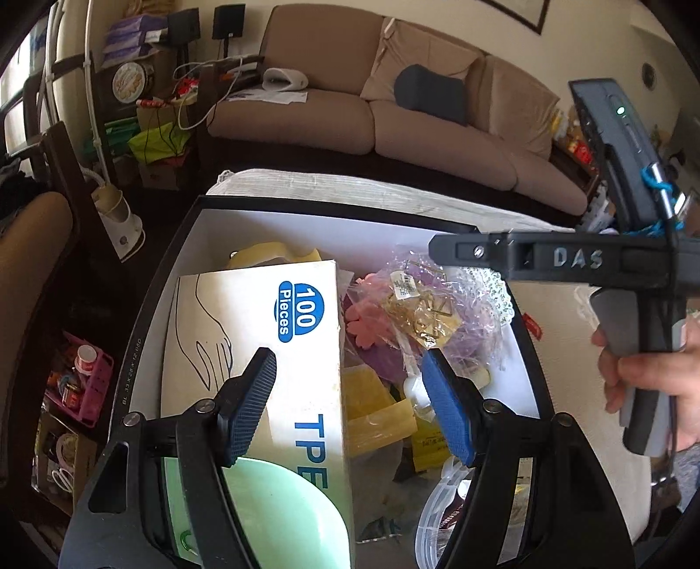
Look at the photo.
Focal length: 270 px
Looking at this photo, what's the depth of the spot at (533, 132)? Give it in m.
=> roughly 1.157 m
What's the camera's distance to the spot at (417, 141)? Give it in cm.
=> roughly 87.0 cm
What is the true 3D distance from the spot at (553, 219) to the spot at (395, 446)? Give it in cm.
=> roughly 143.8 cm
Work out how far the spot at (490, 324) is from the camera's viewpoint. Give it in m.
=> roughly 0.214 m
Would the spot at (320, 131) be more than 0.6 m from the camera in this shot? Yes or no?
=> yes
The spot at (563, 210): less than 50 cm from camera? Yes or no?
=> no
